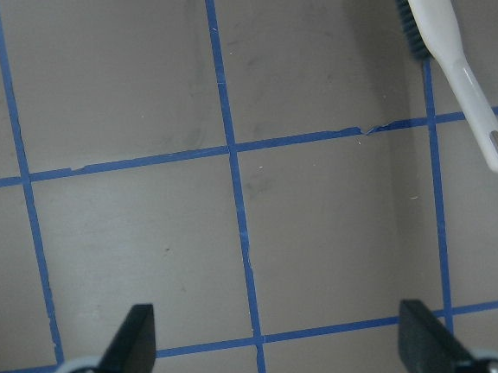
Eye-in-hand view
(1) How far ahead of your fingertips is the brush handle seen at (488, 131), counting only the way the gripper faces? Reply in plain English.
Solution: Estimated 24.3 centimetres.
(2) how far left-right is the brush handle seen at (488, 131) relative to the hand
Reply in plain English.
Solution: For the brush handle seen at (488, 131): 22.9 centimetres to the right.
(3) Estimate the vertical offset, in the gripper frame, from the end-effector axis to the brush handle seen at (488, 131). Reply in plain English.
Solution: Nudge it 7.0 centimetres up.
